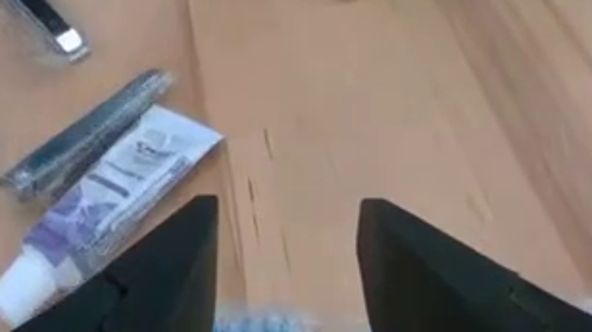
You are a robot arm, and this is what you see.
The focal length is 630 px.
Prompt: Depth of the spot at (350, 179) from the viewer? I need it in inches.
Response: Approx. 9.5 inches

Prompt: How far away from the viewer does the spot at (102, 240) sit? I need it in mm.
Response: Approx. 217 millimeters

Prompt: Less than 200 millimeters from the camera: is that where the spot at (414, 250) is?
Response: Yep

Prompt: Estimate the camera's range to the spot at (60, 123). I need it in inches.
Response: Approx. 10.1 inches

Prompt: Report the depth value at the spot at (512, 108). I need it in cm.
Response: Approx. 25.8 centimeters

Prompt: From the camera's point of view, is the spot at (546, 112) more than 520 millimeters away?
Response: Nope

